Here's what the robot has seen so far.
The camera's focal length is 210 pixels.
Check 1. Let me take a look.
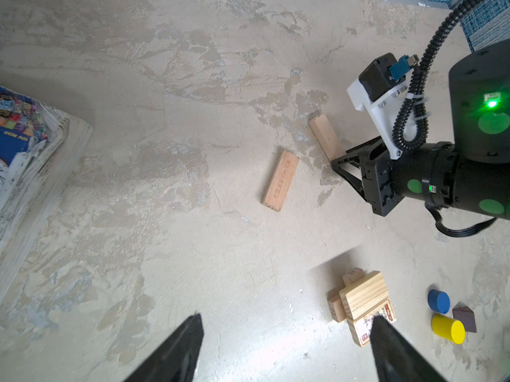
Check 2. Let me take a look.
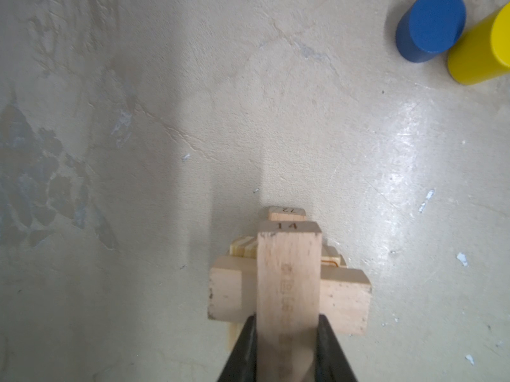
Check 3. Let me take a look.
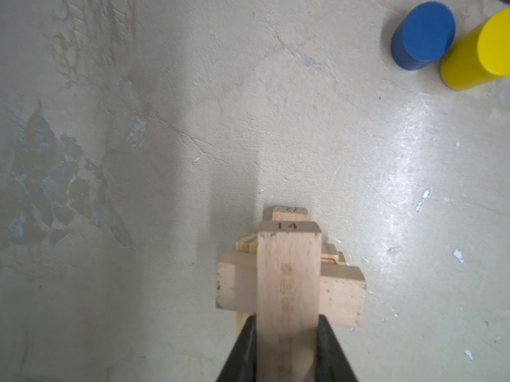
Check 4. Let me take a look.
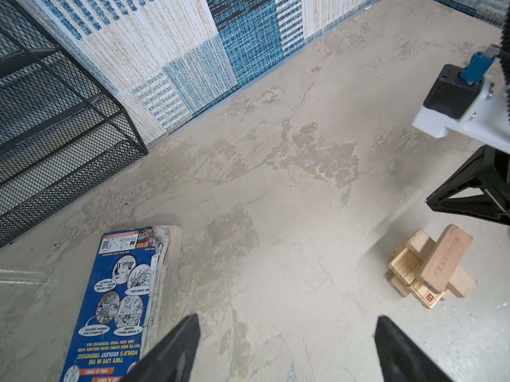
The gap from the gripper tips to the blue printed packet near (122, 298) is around 332 millimeters.
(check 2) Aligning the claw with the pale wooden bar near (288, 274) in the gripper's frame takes 1 millimeter right and 23 millimeters up.
